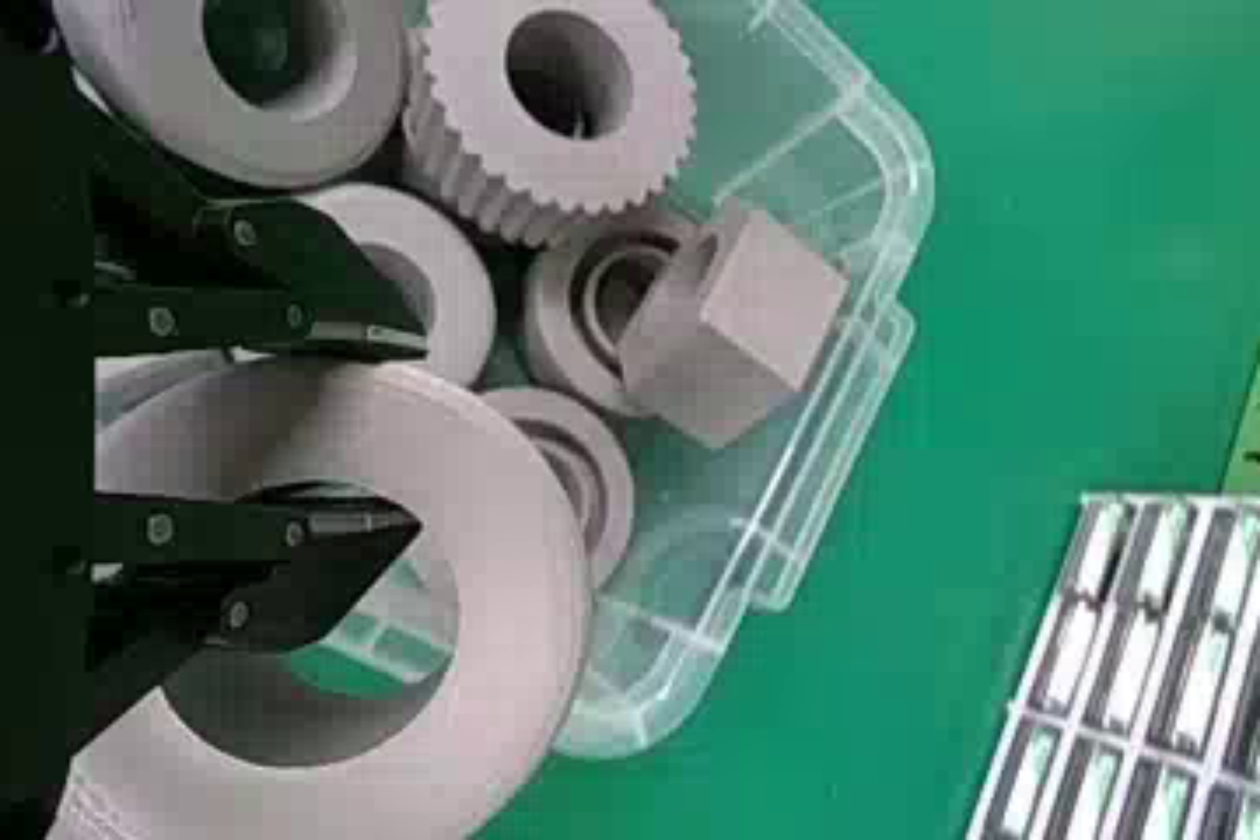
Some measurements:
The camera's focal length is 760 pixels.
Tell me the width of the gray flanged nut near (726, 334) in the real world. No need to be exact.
8 centimetres.

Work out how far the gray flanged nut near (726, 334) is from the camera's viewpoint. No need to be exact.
27 centimetres.

